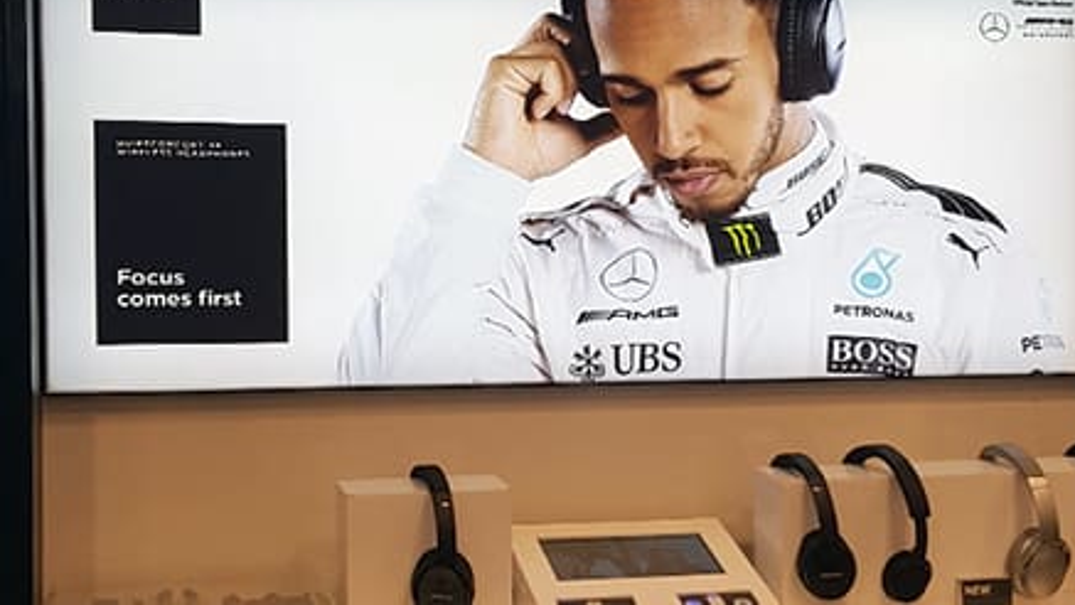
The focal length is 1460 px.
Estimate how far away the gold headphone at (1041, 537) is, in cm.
185.5
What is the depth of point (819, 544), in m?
1.806
